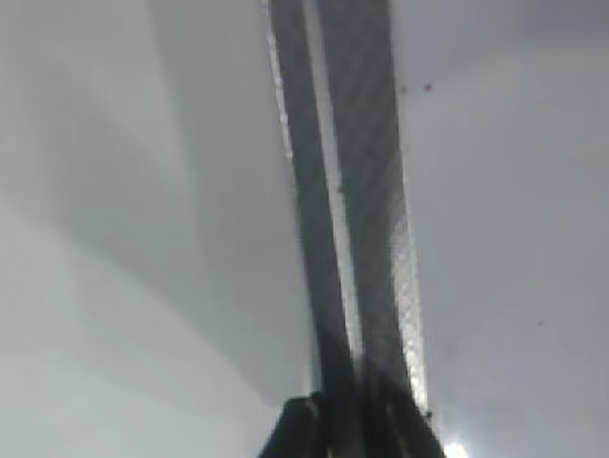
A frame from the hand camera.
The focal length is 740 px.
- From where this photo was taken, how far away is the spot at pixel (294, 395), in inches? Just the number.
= 5.8
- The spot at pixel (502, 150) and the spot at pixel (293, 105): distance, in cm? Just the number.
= 3.8
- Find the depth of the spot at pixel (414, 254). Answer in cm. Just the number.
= 13.3
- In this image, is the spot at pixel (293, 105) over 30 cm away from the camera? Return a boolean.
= False
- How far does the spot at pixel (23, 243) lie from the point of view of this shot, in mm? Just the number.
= 132
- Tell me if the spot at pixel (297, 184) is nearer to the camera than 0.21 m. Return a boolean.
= True
